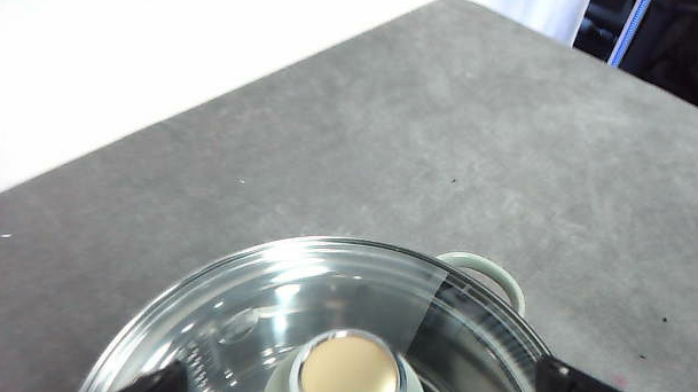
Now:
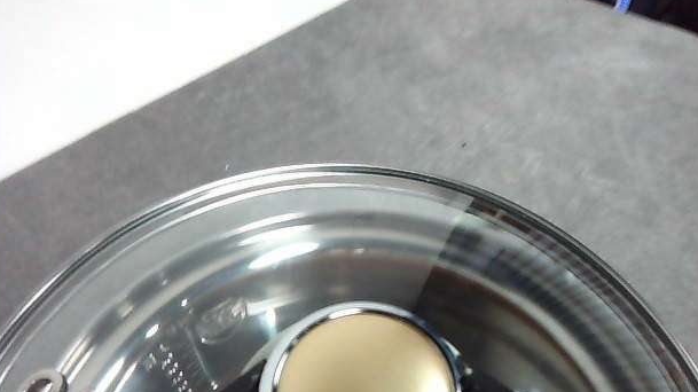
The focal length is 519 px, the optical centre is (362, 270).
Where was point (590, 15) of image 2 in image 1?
[583, 67]
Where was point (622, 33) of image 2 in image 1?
[609, 88]
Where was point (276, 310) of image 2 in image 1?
[286, 325]
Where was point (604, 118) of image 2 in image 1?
[581, 167]
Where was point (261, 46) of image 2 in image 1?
[281, 69]
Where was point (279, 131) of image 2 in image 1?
[291, 152]
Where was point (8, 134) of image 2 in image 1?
[51, 135]
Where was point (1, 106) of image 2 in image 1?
[48, 110]
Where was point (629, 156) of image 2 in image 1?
[598, 204]
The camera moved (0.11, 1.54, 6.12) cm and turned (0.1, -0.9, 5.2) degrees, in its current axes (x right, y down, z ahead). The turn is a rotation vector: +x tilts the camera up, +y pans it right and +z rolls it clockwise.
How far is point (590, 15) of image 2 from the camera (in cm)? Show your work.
Same point in image 1: (583, 67)
Lens distortion: small
Without the rotation = (583, 67) rotated by (-0.1, 0.9, -5.2) degrees = (573, 47)
Parallax in y = 47 − 15 = 32 px
Pixels from centre = 47 − 270 = -223 px
Depth = (focal length × move down − pixels from centre × move ahead) / parallax = (519 × 1.54 − (-223) × 6.12) / 32 = (799.26 − (-1364.76)) / 32 = 2164.02 / 32 = 67.6 cm
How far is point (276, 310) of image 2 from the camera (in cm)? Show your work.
Same point in image 1: (286, 325)
Lens distortion: small
Without the rotation = (286, 325) rotated by (-0.1, 0.9, -5.2) degrees = (300, 332)
Parallax in x = 300 − 276 = 24 px
Pixels from centre = 300 − 362 = -62 px
Depth = (focal length × move right − pixels from centre × move ahead) / parallax = (519 × 0.11 − (-62) × 6.12) / 24 = (57.09 − (-379.44)) / 24 = 436.53 / 24 = 18.2 cm
